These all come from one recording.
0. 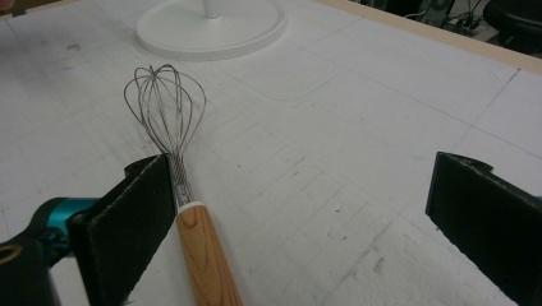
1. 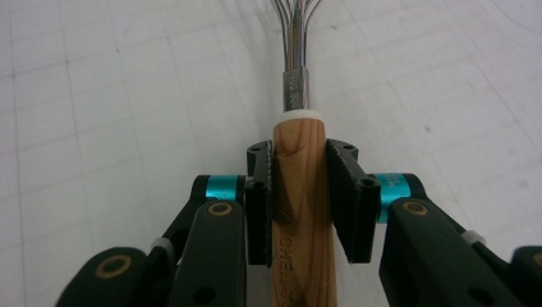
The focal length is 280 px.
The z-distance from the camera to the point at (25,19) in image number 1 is 14 centimetres.
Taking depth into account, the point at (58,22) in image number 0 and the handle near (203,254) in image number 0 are 47 centimetres apart.
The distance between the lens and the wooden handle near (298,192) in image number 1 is 8 centimetres.
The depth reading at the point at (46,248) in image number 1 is 10 centimetres.
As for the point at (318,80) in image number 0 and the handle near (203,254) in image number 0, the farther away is the point at (318,80) in image number 0.
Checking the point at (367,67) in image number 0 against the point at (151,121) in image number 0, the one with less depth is the point at (151,121) in image number 0.
